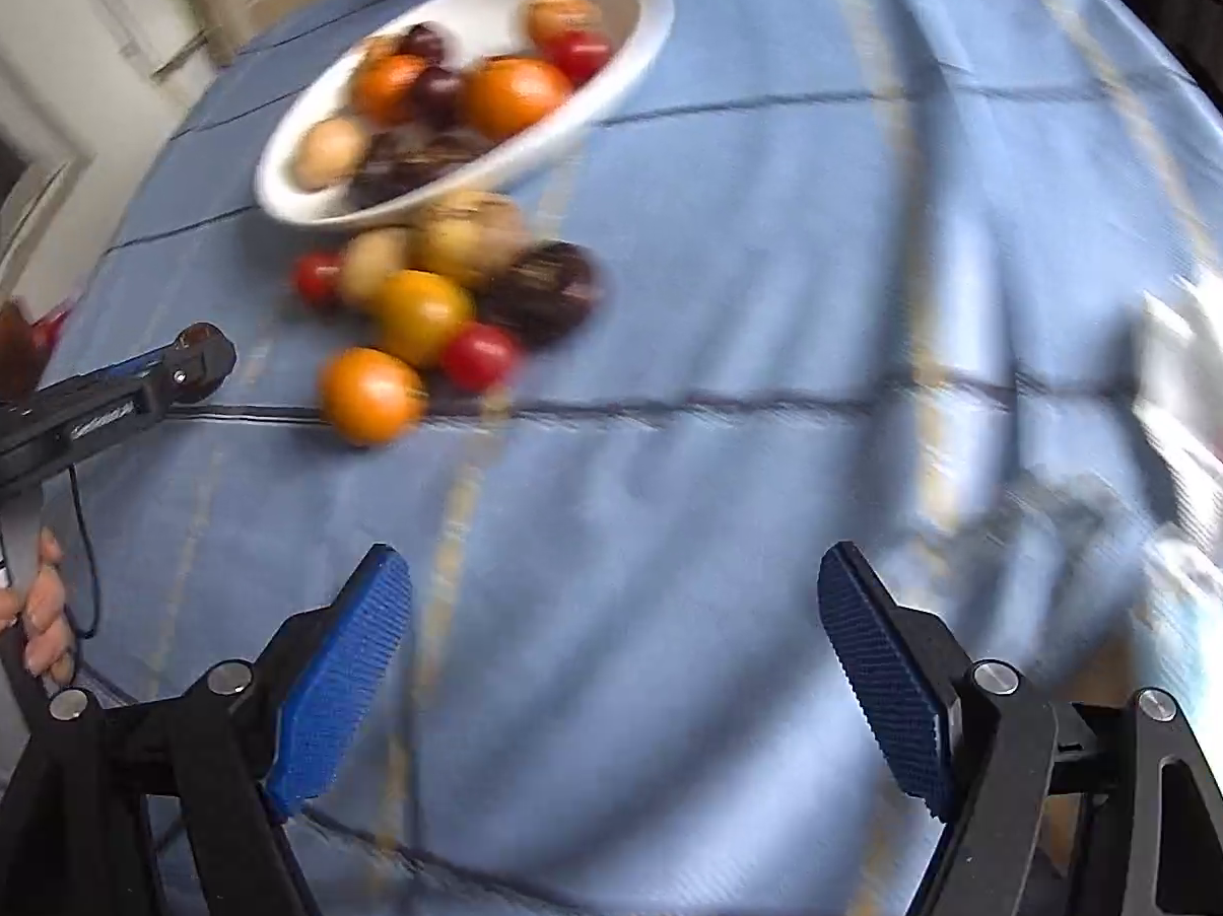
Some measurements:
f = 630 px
If the photo is revealed on screen with a downward wipe, which of the red tomato at pixel [480, 356] or the dark purple fruit at pixel [423, 40] shows up first?
Answer: the dark purple fruit
After a horizontal flip of this frame, like a selfie preview, where would the dark purple fruit at pixel [423, 40] appear: left or right?
Answer: right
For which would a laser rangefinder at the camera measure a longer light flight time: the dark purple fruit at pixel [423, 40] or the red tomato at pixel [480, 356]?
Answer: the dark purple fruit
In a camera coordinate system whose z axis points into the scene, would the dark purple fruit at pixel [423, 40] sit at a lower z than the red tomato at pixel [480, 356]?
Answer: no
If you crop this photo from the bottom edge upward, is the dark purple fruit at pixel [423, 40] the last of the two to be cut away, compared with the red tomato at pixel [480, 356]?
Answer: yes
